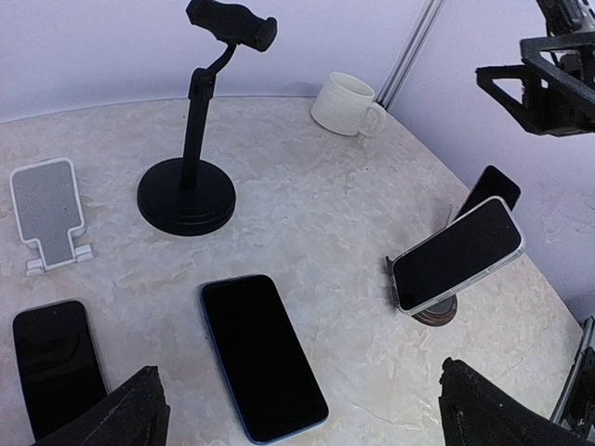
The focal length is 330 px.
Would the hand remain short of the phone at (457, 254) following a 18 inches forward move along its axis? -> no
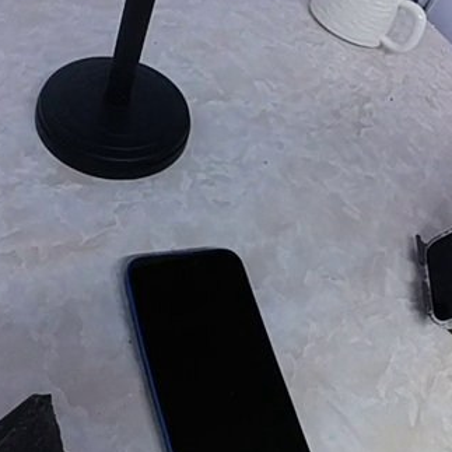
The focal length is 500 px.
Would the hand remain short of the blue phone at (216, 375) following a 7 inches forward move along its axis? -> no
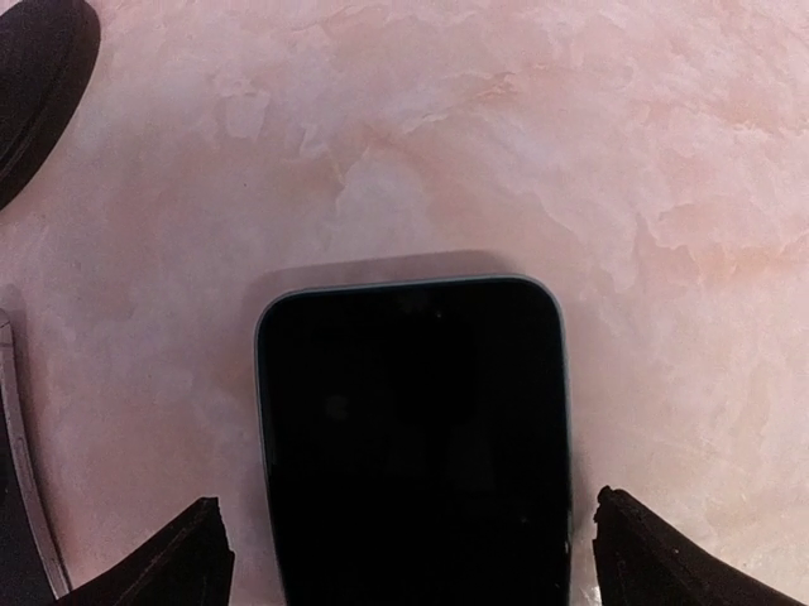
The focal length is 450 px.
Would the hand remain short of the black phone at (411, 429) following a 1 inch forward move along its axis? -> no
